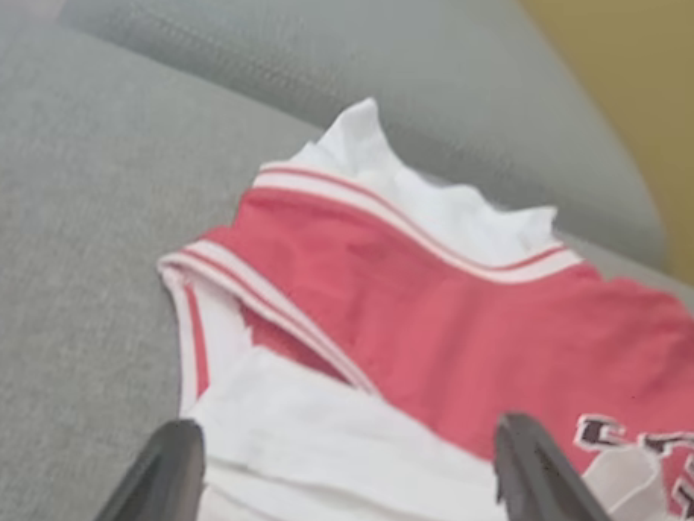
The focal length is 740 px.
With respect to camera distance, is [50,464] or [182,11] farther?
[182,11]

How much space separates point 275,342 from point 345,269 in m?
0.050

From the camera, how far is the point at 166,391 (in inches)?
8.05

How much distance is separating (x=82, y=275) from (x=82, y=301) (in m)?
0.012

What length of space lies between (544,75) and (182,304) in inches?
26.14

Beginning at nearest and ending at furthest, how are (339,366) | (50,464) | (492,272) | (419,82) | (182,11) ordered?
(50,464)
(339,366)
(492,272)
(182,11)
(419,82)

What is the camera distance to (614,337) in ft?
1.046

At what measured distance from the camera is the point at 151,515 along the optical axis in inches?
3.34

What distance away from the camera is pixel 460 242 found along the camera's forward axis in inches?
13.72

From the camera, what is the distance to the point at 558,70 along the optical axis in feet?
2.914

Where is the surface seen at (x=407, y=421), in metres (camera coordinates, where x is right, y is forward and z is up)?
(0.018, 0.211, -0.046)

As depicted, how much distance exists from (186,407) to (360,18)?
1.685 feet

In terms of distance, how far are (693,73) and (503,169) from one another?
351mm

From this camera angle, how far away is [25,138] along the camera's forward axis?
0.902ft

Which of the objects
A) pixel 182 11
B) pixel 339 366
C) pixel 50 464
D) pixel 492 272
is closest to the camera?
pixel 50 464

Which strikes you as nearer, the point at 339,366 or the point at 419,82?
the point at 339,366

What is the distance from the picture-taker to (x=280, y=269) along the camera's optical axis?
0.262 meters

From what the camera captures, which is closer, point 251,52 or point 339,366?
point 339,366

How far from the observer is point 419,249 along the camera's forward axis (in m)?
0.303

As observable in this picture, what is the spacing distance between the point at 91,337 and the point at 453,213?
0.216 meters

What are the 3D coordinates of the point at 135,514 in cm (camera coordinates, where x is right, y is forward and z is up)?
(-2.5, 8.5, -3.0)

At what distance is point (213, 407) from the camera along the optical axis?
0.193 m

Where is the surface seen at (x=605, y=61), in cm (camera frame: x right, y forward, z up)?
(33.5, 100.9, 25.5)
